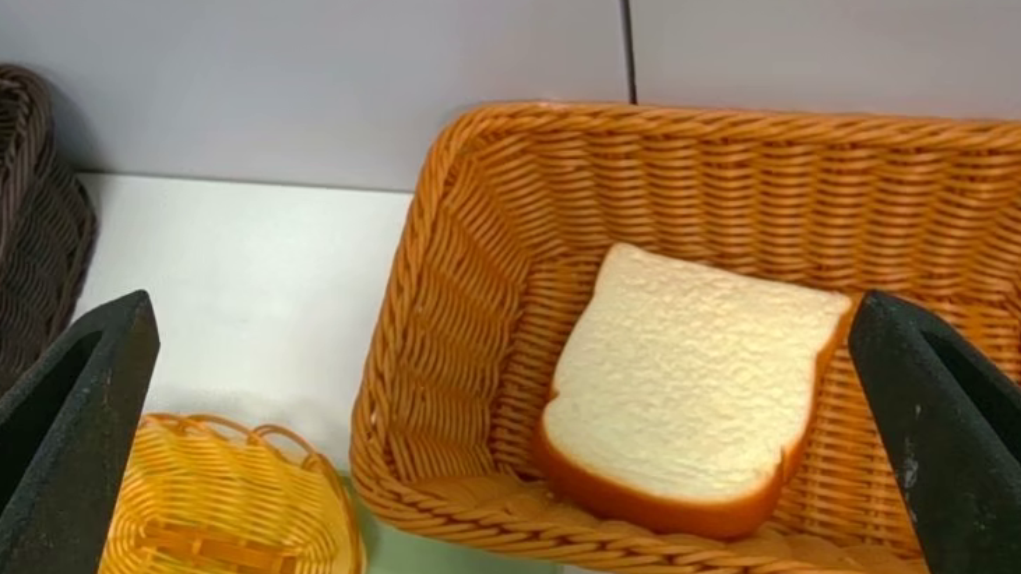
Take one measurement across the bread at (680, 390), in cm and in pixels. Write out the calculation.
Actual size ~ 10.1 cm
Edges: (562, 349), (805, 435)
Size in pixels = sqrt((805 - 562)**2 + (435 - 349)**2) = 258 px
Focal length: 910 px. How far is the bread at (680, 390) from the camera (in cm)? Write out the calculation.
Distance = focal length * actual size / size in pixels = 910 * 10.1 / 258 = 35.6 cm
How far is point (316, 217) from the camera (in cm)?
52.9
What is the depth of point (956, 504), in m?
0.092
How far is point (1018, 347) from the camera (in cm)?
38.9
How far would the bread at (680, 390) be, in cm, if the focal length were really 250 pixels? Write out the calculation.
Distance = focal length * actual size / size in pixels = 250 * 10.1 / 258 = 9.8 cm
